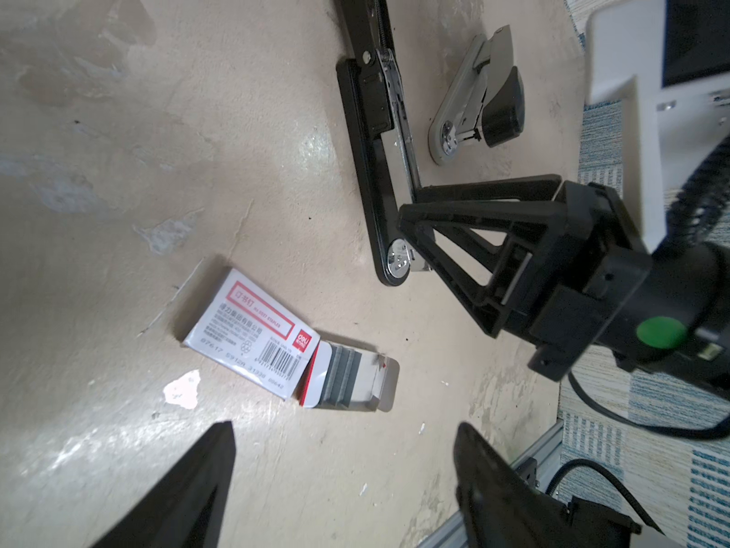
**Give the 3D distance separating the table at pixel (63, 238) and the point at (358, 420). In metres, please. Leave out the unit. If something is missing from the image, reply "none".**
0.205

